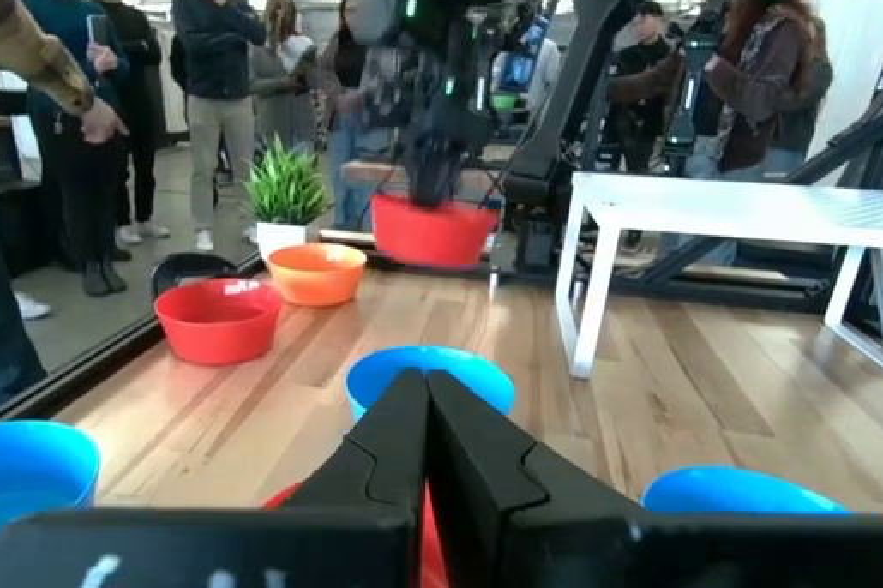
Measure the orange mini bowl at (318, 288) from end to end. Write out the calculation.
Real span ≈ 10.7 cm
Endpoints: (271, 275), (362, 275)
Apparent span = 362 - 271 = 91 px
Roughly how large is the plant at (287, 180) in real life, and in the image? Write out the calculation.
Real span ≈ 9.8 cm
Endpoints: (249, 180), (323, 180)
Apparent span = 323 - 249 = 74 px
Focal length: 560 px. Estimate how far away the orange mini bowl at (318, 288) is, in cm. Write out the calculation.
Distance = focal length × real span / apparent span = 560 × 10.7 / 91 = 65.8 cm
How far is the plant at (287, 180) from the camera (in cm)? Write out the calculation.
Distance = focal length × real span / apparent span = 560 × 9.8 / 74 = 74.2 cm
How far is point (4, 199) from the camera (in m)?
3.075
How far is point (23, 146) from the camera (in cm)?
315.0
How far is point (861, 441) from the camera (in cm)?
42.8
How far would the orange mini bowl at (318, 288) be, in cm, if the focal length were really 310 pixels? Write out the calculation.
Distance = focal length × real span / apparent span = 310 × 10.7 / 91 = 36.5 cm
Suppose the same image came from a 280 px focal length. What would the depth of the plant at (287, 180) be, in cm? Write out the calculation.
Distance = focal length × real span / apparent span = 280 × 9.8 / 74 = 37.1 cm
